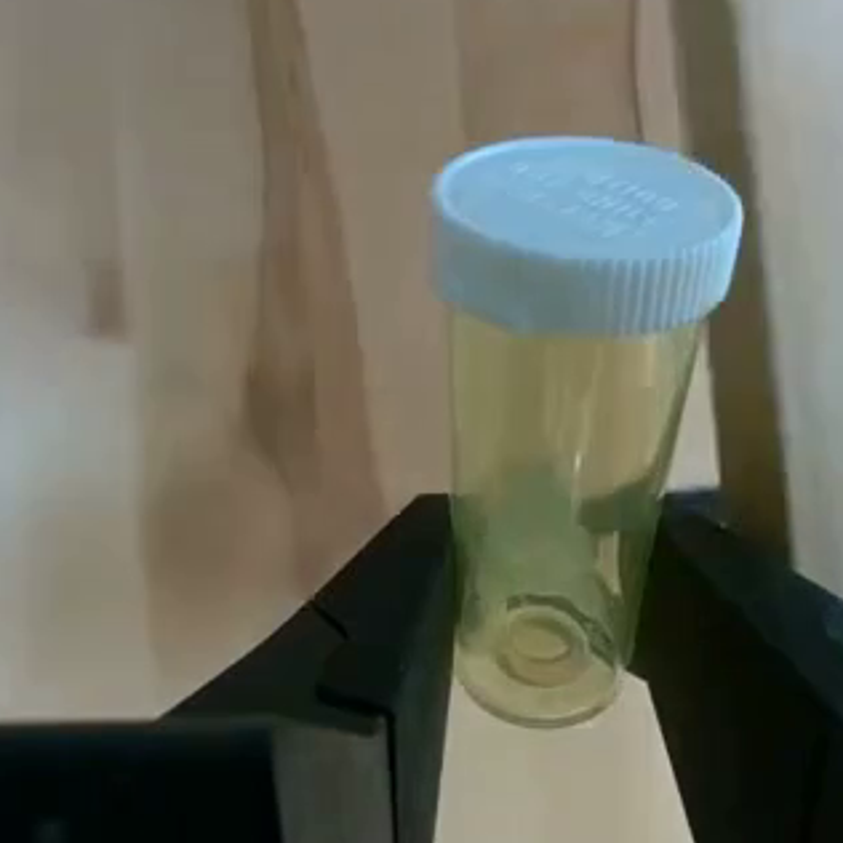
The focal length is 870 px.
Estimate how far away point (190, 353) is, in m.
0.210
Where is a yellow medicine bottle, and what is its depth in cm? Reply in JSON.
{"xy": [572, 438], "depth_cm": 7.8}
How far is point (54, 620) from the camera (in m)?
0.198
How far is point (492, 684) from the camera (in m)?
0.097
